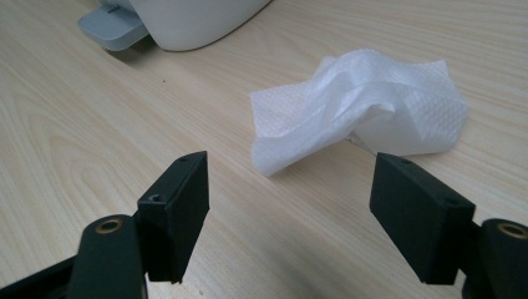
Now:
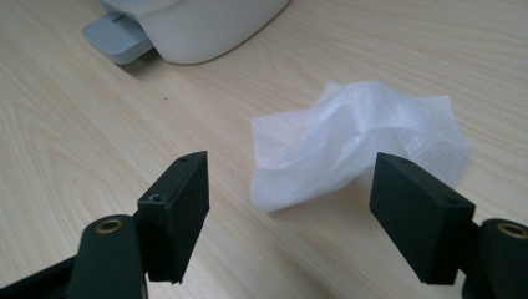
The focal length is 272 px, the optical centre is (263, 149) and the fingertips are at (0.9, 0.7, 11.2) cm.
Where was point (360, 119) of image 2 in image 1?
[357, 82]
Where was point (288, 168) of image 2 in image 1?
[288, 134]
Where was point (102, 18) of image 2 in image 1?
[97, 9]
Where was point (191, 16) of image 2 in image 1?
out of view
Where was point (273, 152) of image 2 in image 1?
[273, 122]
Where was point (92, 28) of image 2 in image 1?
[87, 19]
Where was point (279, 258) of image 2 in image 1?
[283, 219]
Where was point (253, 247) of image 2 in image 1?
[256, 211]
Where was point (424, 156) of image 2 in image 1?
[423, 110]
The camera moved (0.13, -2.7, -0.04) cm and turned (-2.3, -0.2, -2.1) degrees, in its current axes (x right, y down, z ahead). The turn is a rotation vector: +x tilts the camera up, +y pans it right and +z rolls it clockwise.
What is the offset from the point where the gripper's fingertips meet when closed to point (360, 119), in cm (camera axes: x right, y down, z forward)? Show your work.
Same point in image 1: (357, 82)
Lens distortion: small
With the camera's turn undone = (357, 82) rotated by (2.3, 0.2, 2.1) degrees = (362, 74)
Shift in y = 74 - 119 = -45 px
Pixels from centre = 74 - 149 = -75 px
Depth = (focal length * move down - pixels from centre * move ahead) / shift = (272 * (-2.7) - (-75) * (-0.04)) / (-45) = (-734.4 - 3) / (-45) = -737.4 / (-45) = 16.4 cm
Right of the camera = (x - centre x) * depth / focal length = (360 - 263) * 16.4 / 272 = 5.8 cm
Down from the camera = (y - centre y) * depth / focal length = (119 - 149) * 16.4 / 272 = -1.8 cm
Offset = (right, down, depth) - fingertips = (5.8, -1.8, 16.4) - (0.9, 0.7, 11.2) = (4.9, -2.5, 5.2) cm
Between the fingers? no
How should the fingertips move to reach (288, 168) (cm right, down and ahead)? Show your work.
Same point in image 1: (288, 134)
Lens distortion: small
With the camera's turn undone = (288, 134) rotated by (2.3, 0.2, 2.1) degrees = (290, 124)
Shift in y = 124 - 168 = -44 px
Pixels from centre = 124 - 149 = -25 px
Depth = (focal length * move down - pixels from centre * move ahead) / shift = (272 * (-2.7) - (-25) * (-0.04)) / (-44) = (-734.4 - 1) / (-44) = -735.4 / (-44) = 16.7 cm
Right of the camera = (x - centre x) * depth / focal length = (288 - 263) * 16.7 / 272 = 1.5 cm
Down from the camera = (y - centre y) * depth / focal length = (168 - 149) * 16.7 / 272 = 1.2 cm
Offset = (right, down, depth) - fingertips = (1.5, 1.2, 16.7) - (0.9, 0.7, 11.2) = (0.6, 0.5, 5.5) cm
Between the fingers? no
